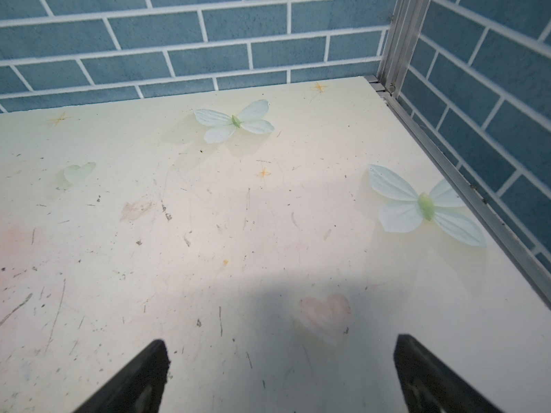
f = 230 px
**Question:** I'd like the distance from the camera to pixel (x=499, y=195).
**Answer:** 10.6 in

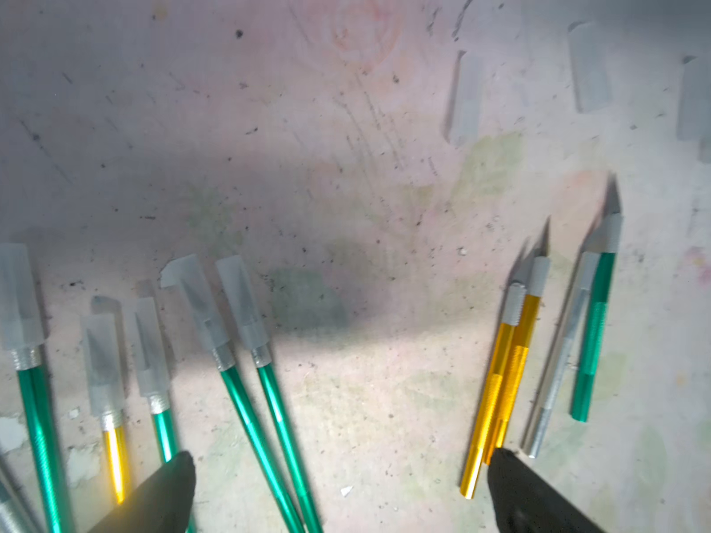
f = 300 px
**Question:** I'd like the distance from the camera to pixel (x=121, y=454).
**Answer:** 4.9 in

